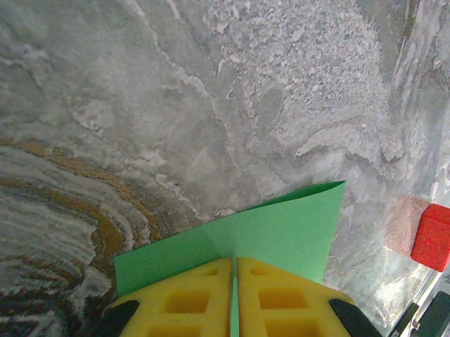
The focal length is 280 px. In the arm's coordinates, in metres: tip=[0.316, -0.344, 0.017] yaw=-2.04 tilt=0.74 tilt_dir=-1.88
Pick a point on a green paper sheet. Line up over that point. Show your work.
Green paper sheet: pixel (286, 232)
Where the gripper would land: (230, 270)
Gap right in the picture ≈ 0.028 m
Gap up in the picture ≈ 0.004 m
Picture right, in the arm's axes = (cos(yaw), sin(yaw)) = (cos(-2.04), sin(-2.04)) = (-0.452, -0.892)
Picture up, in the arm's axes = (-sin(yaw), cos(yaw)) = (0.892, -0.452)
Move = gap right * picture right + gap up * picture up = 0.028 * (-0.452, -0.892) + 0.004 * (0.892, -0.452) = (-0.009, -0.027) m
Goal = tip + move = (0.316, -0.344) + (-0.009, -0.027) = (0.307, -0.371) m
Length of the move = sqrt((-0.009)^2 + (-0.027)^2) = 0.028 m
Already lined up (within 0.02 m)? 0.028 >= 0.02, so no
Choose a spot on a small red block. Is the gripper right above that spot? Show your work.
Small red block: pixel (432, 245)
Where the gripper would land: (230, 270)
Gap right in the picture ≈ 0.260 m
Gap up in the picture ≈ -0.105 m, after correcting for the viewing angle (in raw pixels, the point is above the landing spot)
Picture right, in the arm's axes = (cos(yaw), sin(yaw)) = (cos(-2.04), sin(-2.04)) = (-0.452, -0.892)
Picture up, in the arm's axes = (-sin(yaw), cos(yaw)) = (0.892, -0.452)
Move = gap right * picture right + gap up * picture up = 0.260 * (-0.452, -0.892) + (-0.105) * (0.892, -0.452) = (-0.211, -0.184) m
Goal = tip + move = (0.316, -0.344) + (-0.211, -0.184) = (0.105, -0.528) m
Length of the move = sqrt((-0.211)^2 + (-0.184)^2) = 0.280 m
Lined up (within 0.02 m)? 0.280 >= 0.02, so no
